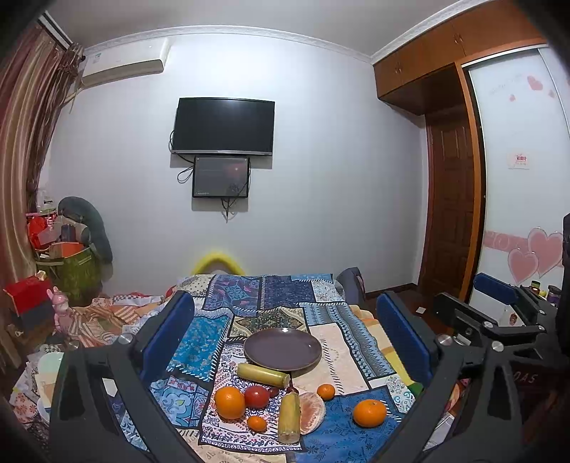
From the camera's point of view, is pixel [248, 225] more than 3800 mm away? no
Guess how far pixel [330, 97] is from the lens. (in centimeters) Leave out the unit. 162.7
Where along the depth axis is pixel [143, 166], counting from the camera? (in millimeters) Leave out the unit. 1308
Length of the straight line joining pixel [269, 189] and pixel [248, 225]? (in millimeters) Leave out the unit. 311
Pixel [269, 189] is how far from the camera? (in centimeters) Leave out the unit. 159.9
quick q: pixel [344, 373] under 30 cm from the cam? no
